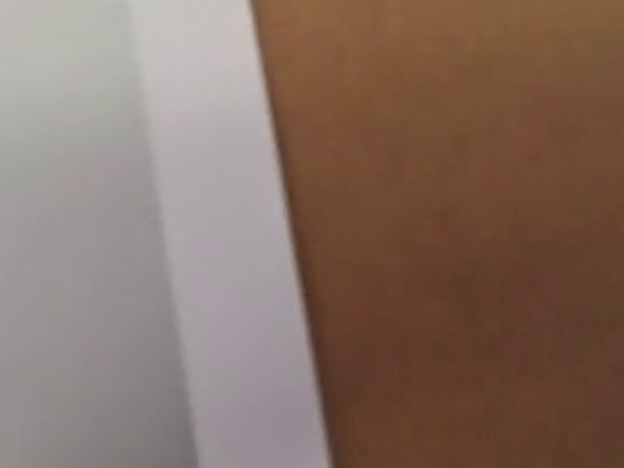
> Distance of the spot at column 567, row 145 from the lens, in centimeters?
That's 15.4 cm.
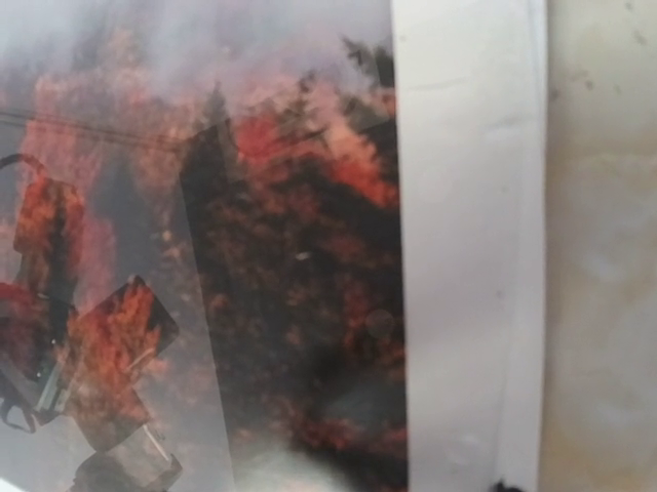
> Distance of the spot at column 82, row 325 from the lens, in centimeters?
That's 14.1 cm.
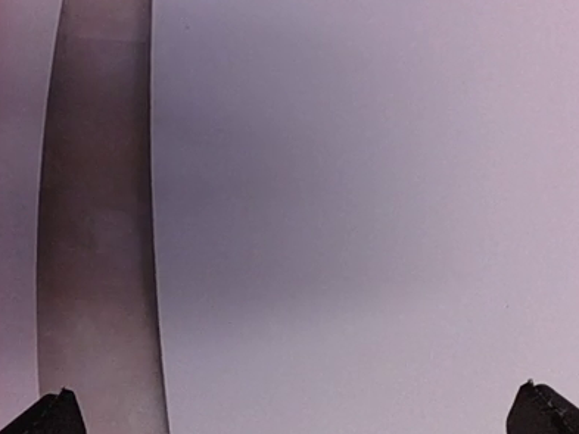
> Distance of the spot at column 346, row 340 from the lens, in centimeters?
That's 18.7 cm.
